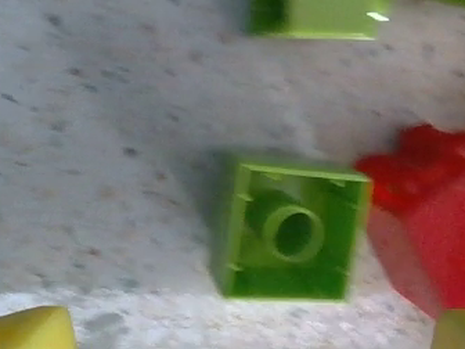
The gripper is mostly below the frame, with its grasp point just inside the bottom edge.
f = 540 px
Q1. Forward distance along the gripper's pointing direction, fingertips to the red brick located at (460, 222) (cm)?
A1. Still 3.6 centimetres.

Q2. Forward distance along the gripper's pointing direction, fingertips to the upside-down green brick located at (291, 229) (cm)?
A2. Still 3.7 centimetres.

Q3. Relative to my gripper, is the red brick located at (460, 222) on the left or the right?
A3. Right, judging by the image.

